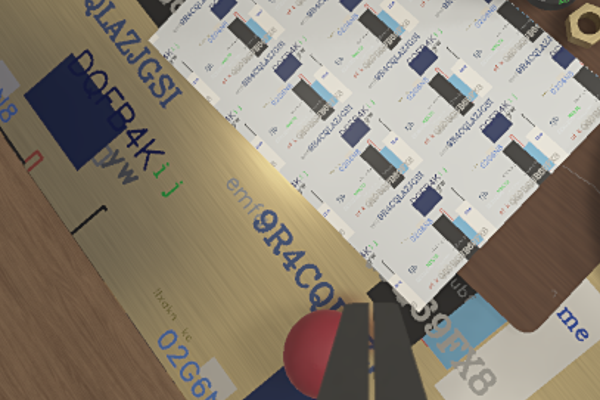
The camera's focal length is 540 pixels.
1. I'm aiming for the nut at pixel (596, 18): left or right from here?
right
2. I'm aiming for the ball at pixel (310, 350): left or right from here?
left
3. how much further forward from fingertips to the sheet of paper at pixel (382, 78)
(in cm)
about 28.6 centimetres
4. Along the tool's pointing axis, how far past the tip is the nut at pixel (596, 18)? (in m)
about 0.275 metres
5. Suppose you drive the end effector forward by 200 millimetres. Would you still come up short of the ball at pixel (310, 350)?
no
